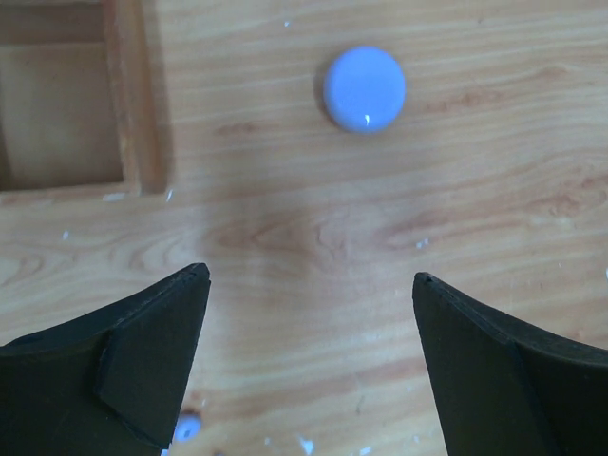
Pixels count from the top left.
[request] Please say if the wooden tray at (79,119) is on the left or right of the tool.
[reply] Left
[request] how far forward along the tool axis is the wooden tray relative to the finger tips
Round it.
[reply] Approx. 0.10 m
